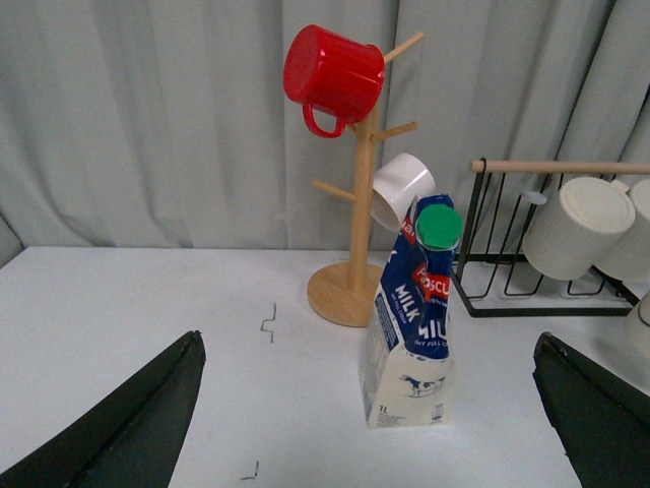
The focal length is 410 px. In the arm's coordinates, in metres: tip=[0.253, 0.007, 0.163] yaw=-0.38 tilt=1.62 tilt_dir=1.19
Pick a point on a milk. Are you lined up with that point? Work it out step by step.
Milk: at (415, 325)
Where the gripper would land, going straight down: below the picture
Error right in the picture ≈ 0.066 m
Error up in the picture ≈ 0.166 m
Picture right, in the arm's axes = (cos(yaw), sin(yaw)) = (cos(-0.38), sin(-0.38)) = (0.929, -0.371)
Picture up, in the arm's axes = (-sin(yaw), cos(yaw)) = (0.371, 0.929)
Move = error right × picture right + error up × picture up = 0.066 × (0.929, -0.371) + 0.166 × (0.371, 0.929) = (0.123, 0.130) m
Target = tip + move = (0.253, 0.007) + (0.123, 0.130) = (0.376, 0.137) m
Distance to move = √(0.123² + 0.130²) = 0.179 m
Lined up (within 0.02 m)? 0.179 ≥ 0.02, so no
